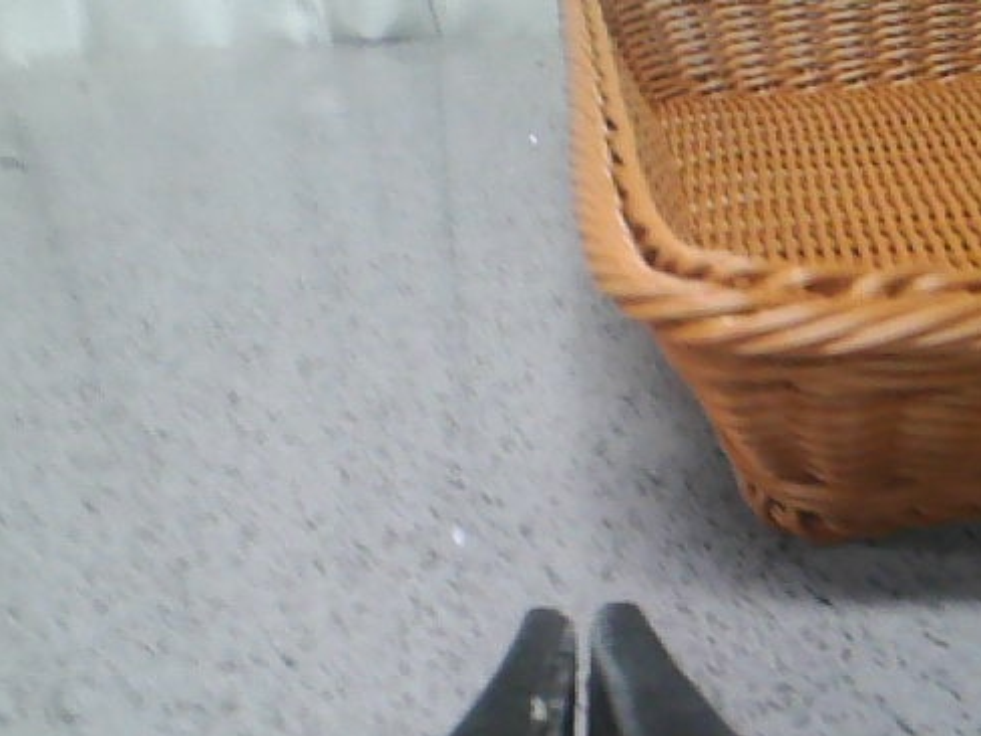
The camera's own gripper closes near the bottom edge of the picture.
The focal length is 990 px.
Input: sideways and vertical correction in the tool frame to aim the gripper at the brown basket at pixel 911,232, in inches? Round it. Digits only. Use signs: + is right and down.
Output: 4, -1
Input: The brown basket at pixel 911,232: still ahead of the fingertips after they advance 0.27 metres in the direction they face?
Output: no
